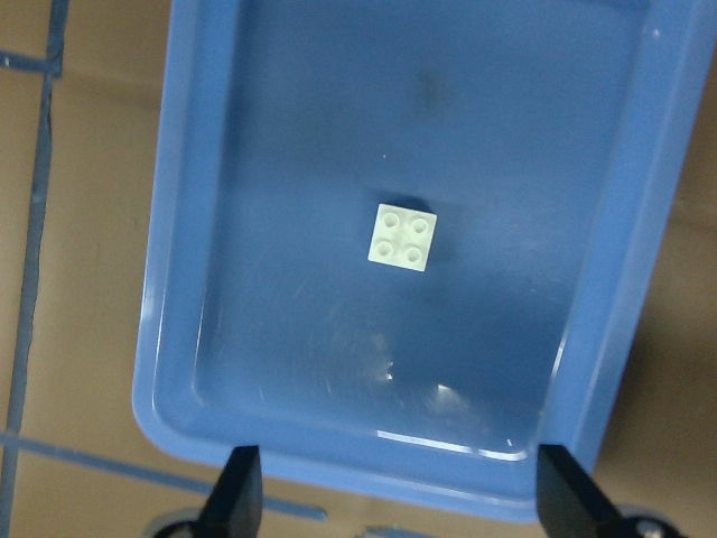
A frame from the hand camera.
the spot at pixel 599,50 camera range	28 cm
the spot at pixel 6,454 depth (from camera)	35 cm
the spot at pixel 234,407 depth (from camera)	33 cm
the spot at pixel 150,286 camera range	29 cm
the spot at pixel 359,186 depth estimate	30 cm
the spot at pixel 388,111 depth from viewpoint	30 cm
